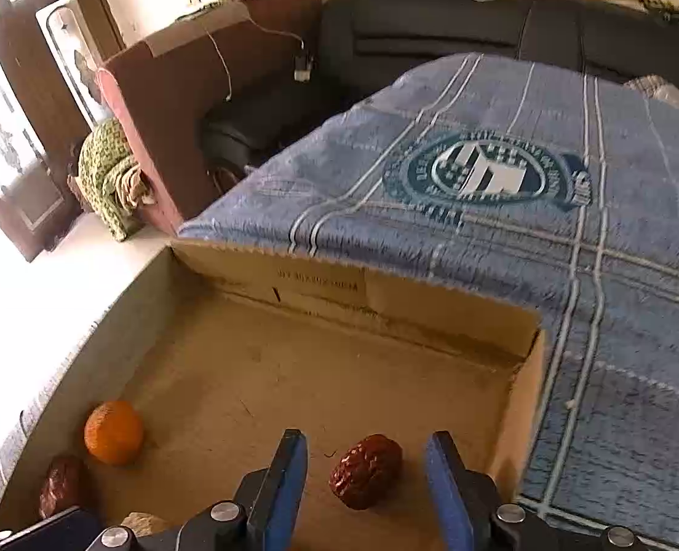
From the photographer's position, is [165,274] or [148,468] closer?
[148,468]

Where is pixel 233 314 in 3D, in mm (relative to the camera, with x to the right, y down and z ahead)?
(-58, 20, 202)

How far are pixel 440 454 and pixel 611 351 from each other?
11.0cm

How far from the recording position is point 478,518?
0.213 ft

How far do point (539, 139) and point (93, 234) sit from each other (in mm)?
2562

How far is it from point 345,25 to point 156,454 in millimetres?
1523

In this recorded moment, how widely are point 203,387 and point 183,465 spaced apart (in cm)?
4.1

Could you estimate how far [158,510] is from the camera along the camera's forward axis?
5.19 inches

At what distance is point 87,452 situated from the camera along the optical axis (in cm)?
15.9

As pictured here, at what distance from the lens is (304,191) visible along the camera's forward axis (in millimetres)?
267

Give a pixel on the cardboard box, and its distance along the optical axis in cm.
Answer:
[369, 293], 16.0 cm

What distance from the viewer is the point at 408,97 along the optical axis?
370 millimetres

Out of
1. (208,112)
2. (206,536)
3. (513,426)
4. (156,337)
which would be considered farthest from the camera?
(208,112)

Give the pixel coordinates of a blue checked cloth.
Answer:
(677, 348)

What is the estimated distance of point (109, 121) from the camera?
1.61 meters

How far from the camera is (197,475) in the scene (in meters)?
0.14

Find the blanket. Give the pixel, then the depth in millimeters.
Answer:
[677, 410], 110 millimeters

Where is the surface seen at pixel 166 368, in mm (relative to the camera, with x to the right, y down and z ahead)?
(-96, 47, 188)

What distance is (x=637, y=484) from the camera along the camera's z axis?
0.10 metres

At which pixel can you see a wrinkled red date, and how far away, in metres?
(366, 469), 0.118 metres

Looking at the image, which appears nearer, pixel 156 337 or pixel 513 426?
pixel 513 426
